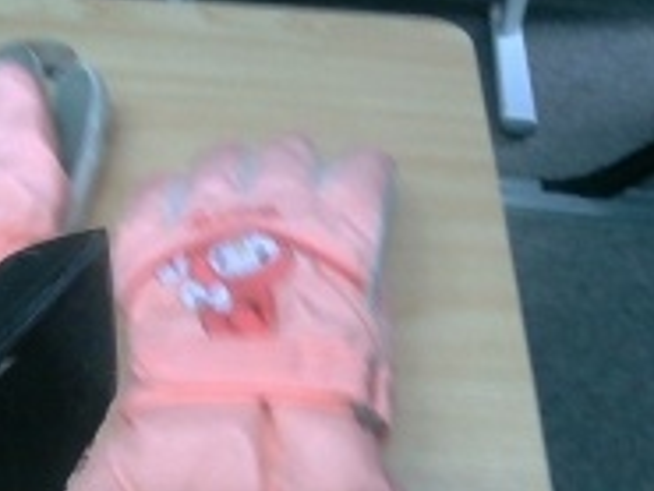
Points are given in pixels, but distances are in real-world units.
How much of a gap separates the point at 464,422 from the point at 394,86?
21.8cm

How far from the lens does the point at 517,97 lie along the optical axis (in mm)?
1474

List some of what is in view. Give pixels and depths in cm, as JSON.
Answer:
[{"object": "padded pink glove", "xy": [252, 365], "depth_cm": 22.3}]

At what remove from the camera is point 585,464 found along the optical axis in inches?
36.80

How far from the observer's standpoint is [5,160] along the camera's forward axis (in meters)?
0.284

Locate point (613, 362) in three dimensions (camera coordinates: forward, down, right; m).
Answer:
(1.057, 0.161, 0.396)

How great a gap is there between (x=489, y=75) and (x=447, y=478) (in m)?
1.427

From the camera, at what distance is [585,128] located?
1.464 m

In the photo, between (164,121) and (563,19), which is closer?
(164,121)

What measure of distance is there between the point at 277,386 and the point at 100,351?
134mm

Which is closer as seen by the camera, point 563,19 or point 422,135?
point 422,135

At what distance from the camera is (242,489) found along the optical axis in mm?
195

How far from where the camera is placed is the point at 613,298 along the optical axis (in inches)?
44.98

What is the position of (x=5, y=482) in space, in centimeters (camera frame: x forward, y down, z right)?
(6.8, 2.1, -2.8)

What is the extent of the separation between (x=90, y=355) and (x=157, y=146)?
0.302 m

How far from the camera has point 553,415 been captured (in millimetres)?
988

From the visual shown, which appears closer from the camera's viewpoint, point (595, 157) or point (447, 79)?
point (447, 79)

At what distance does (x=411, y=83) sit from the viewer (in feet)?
1.411
